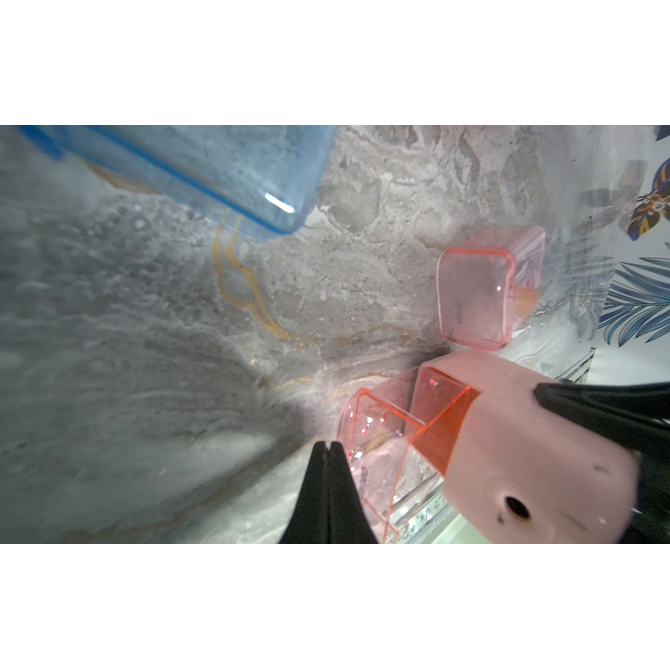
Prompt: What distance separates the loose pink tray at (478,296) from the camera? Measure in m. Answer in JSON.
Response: {"result_m": 0.122}

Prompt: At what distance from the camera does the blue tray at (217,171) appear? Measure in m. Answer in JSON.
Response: {"result_m": 0.063}

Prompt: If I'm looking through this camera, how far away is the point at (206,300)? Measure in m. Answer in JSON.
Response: {"result_m": 0.068}

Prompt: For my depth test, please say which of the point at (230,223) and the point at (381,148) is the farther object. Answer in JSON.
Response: {"result": "point at (381,148)"}

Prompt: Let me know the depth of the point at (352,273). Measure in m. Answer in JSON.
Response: {"result_m": 0.096}

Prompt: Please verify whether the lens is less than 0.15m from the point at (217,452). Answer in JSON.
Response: {"result": true}

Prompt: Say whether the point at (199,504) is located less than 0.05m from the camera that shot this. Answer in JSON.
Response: {"result": false}

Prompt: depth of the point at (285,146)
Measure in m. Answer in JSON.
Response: {"result_m": 0.071}

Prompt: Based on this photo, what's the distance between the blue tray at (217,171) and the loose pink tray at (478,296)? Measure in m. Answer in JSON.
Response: {"result_m": 0.125}

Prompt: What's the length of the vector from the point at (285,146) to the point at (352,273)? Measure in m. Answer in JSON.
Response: {"result_m": 0.046}

